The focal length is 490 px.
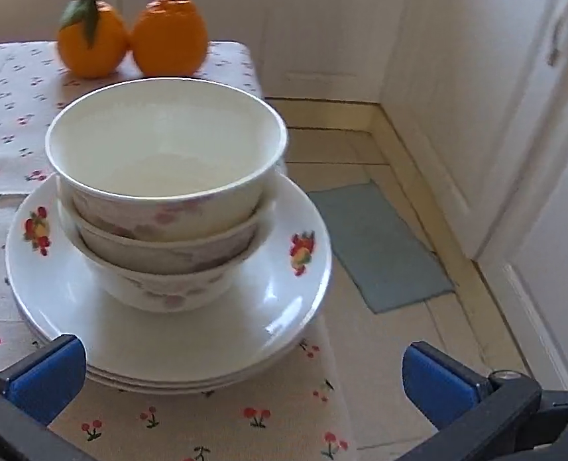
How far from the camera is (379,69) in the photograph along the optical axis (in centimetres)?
138.1

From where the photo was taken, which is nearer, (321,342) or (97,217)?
(97,217)

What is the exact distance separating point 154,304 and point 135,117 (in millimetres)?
97

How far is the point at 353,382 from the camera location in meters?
0.889

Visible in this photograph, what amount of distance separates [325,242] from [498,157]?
2.538 ft

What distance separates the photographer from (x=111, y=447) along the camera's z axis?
0.715 feet

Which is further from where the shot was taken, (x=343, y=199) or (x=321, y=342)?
(x=343, y=199)

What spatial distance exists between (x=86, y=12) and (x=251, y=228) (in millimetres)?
331

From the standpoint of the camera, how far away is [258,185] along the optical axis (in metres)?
0.204

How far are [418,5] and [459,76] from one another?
28.6 centimetres

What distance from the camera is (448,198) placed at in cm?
110.8

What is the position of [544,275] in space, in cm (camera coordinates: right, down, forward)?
(47.3, 8.1, 80.6)

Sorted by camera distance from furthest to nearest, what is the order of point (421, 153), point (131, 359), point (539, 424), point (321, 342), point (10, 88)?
1. point (421, 153)
2. point (10, 88)
3. point (321, 342)
4. point (131, 359)
5. point (539, 424)

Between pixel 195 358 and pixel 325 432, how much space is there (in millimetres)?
79

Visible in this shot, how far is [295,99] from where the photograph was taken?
1.406 metres

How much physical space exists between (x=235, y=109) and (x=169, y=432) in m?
0.167

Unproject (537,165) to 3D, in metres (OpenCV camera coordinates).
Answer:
(0.464, -0.117, 0.812)

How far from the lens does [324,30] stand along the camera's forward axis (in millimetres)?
1264

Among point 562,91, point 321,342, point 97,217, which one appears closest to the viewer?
point 97,217

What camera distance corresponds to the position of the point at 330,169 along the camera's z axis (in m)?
1.338

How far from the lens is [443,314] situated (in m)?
1.036

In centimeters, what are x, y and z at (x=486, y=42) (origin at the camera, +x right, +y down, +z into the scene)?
(42.8, -39.0, 92.1)
